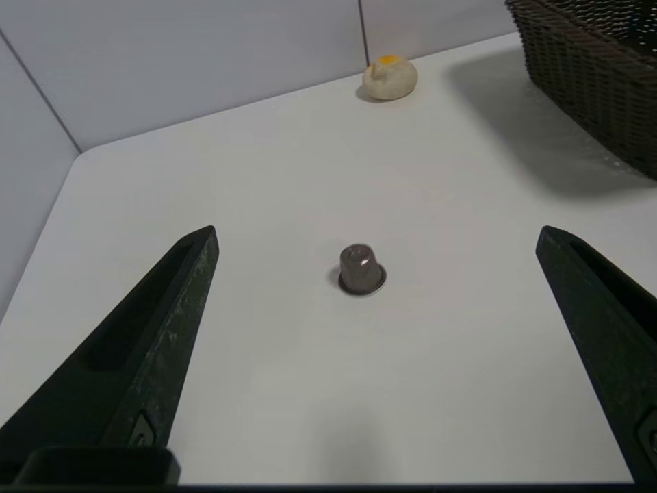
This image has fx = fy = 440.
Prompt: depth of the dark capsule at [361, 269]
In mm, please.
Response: 308 mm.

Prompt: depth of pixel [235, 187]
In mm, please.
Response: 451 mm.

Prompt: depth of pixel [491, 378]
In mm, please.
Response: 255 mm.

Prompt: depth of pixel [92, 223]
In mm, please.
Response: 457 mm.

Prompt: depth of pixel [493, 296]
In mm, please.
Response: 295 mm.

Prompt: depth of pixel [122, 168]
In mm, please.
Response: 529 mm.

